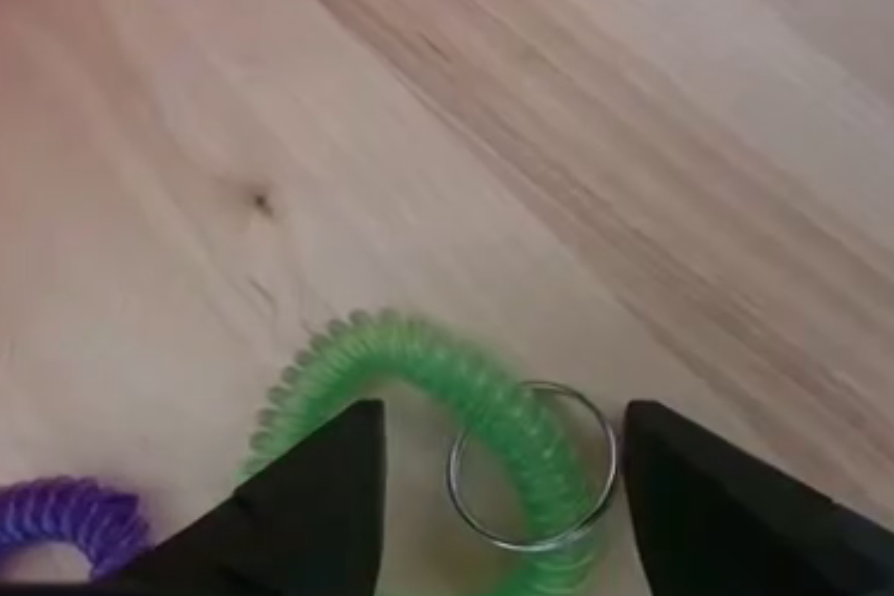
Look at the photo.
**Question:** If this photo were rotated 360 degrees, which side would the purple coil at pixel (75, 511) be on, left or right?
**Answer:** left

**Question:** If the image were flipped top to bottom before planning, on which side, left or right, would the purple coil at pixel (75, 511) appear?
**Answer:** left

